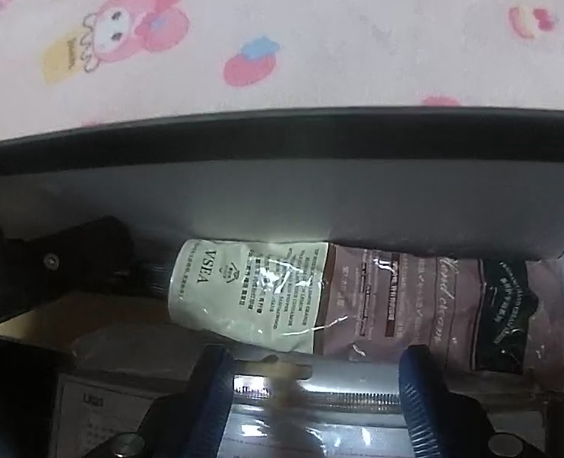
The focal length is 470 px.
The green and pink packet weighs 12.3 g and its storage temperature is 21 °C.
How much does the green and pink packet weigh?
The green and pink packet weighs 12.3 g.
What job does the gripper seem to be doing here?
It seems to be reaching into a box to pick up or put down one of the packages inside.
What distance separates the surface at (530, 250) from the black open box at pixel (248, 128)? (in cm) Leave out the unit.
9.4
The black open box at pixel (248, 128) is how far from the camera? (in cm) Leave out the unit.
9.9
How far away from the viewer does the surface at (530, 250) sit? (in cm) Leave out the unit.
13.1
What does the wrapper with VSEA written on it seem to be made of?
It seems to be made of thin, shiny plastic.
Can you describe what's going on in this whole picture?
A gripper with two dark fingers is held over an open, dark-rimmed box containing a pale green and dusty pink packet and some clear plastic packaging. Something black sits at the left side of the box. Behind it is a pale pink fabric printed with cartoon characters and strawberries.
